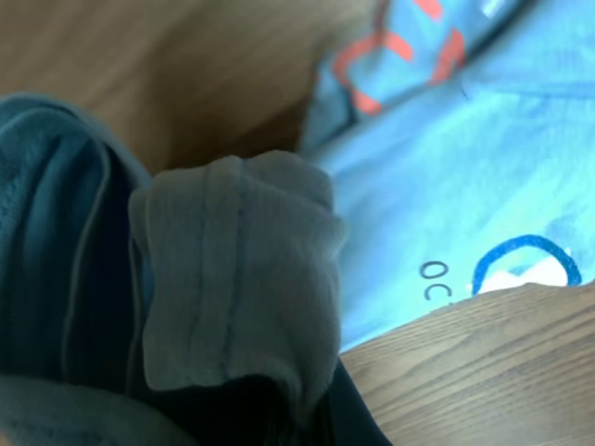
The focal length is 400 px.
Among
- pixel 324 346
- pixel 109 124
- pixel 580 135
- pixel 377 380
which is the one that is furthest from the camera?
pixel 377 380

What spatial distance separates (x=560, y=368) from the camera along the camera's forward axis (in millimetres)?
261

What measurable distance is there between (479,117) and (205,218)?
13.6cm

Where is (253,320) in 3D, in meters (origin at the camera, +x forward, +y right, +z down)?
(0.080, -0.009, 0.019)

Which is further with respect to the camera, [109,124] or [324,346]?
[109,124]

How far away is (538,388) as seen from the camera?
0.268 meters

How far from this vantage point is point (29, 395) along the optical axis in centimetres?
9.7

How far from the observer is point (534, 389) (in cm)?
26.9

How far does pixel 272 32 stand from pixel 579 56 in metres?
0.128

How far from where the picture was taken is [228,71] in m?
0.191

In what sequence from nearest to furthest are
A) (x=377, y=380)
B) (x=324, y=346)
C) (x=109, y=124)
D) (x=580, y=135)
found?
(x=324, y=346), (x=580, y=135), (x=109, y=124), (x=377, y=380)

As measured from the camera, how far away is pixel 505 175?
17.6 cm

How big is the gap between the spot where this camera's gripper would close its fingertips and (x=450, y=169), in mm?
122

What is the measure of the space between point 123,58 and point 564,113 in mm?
197

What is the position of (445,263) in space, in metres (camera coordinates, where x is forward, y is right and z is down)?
(0.197, 0.073, 0.020)

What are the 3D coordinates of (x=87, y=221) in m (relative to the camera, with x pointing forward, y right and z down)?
(0.144, -0.075, -0.001)

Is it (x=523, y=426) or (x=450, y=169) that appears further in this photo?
(x=523, y=426)

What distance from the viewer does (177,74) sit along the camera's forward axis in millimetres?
192

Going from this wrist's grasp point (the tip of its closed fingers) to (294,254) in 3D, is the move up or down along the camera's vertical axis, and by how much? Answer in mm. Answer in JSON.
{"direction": "up", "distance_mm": 28}

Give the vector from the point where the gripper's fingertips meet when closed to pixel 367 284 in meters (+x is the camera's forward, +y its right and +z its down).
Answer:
(0.109, 0.035, -0.003)

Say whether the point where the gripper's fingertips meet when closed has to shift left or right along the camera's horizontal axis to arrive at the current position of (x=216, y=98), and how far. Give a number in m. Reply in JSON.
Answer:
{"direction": "left", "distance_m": 0.040}

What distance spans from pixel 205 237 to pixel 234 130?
0.129 meters

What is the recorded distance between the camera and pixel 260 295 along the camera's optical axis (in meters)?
0.081

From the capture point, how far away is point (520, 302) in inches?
9.45

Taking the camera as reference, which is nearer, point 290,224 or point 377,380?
point 290,224
